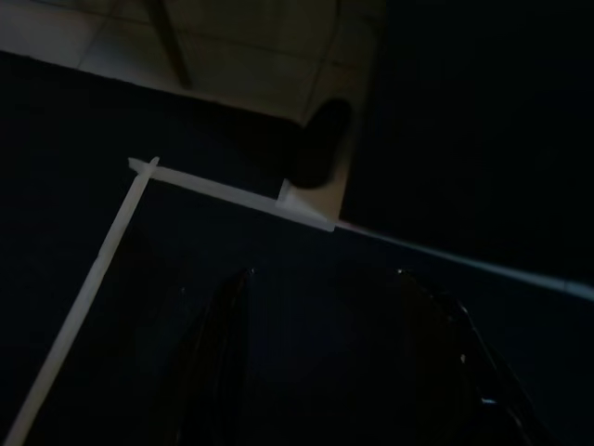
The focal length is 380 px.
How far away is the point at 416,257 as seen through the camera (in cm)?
59.7

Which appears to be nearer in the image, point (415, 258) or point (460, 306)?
point (460, 306)

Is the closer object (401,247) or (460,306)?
(460,306)

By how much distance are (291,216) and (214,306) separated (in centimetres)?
56.5

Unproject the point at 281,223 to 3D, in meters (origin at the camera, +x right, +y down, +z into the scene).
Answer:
(-0.031, 0.002, 0.642)

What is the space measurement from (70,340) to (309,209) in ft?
1.412

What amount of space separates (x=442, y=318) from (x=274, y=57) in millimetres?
833

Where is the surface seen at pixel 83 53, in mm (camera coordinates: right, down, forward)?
(-489, -380, 846)

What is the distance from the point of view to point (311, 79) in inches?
31.08

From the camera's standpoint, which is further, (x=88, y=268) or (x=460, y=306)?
(x=88, y=268)

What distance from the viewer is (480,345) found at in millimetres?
75

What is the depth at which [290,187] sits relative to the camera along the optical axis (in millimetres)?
665

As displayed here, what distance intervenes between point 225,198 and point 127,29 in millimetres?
515

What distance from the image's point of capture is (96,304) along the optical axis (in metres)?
0.603

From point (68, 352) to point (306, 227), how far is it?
0.419 metres

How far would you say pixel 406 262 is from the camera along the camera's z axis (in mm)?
595

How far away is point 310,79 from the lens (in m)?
0.790

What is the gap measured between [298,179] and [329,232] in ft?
0.375

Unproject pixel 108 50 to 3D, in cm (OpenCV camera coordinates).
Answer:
(-43.1, -38.5, 84.3)

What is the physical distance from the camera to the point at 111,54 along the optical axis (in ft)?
2.754

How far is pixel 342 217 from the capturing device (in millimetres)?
623
